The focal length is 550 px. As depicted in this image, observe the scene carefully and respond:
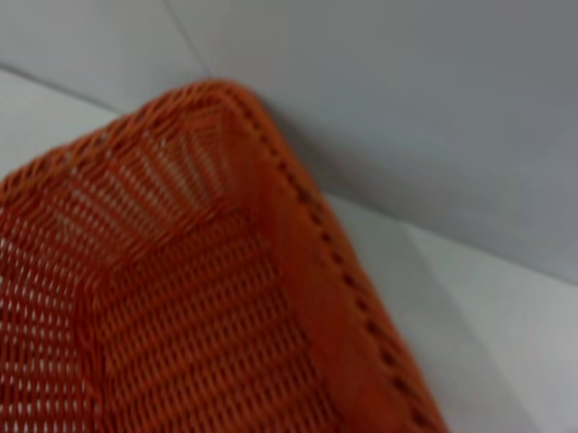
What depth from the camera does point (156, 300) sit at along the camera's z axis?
361 millimetres

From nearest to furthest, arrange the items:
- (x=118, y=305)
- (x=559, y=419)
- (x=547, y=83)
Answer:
1. (x=547, y=83)
2. (x=559, y=419)
3. (x=118, y=305)

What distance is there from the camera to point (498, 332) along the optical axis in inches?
11.49

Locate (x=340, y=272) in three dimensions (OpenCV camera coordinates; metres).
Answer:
(0.019, 0.023, 0.231)

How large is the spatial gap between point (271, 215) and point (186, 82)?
102mm

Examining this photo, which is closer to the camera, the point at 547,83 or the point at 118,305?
the point at 547,83

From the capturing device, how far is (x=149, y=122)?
1.027 feet

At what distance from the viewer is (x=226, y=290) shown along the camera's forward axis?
34.9 centimetres

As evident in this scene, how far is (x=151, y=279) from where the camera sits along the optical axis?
371 millimetres

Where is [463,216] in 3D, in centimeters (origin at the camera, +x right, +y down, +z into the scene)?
(8.9, -0.1, 29.0)

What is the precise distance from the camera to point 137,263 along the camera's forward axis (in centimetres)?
37.9

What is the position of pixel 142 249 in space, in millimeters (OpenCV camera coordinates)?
(-106, 22, 380)

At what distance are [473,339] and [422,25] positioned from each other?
0.177 m

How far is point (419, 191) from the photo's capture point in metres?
0.293

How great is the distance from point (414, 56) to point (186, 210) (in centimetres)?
21.5

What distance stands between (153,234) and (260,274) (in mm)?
84

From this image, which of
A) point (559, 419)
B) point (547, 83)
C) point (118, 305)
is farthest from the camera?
point (118, 305)

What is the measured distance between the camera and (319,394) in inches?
11.82

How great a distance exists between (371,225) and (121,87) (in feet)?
0.716

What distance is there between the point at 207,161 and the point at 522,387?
8.70 inches

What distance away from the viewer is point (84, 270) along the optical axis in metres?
0.372
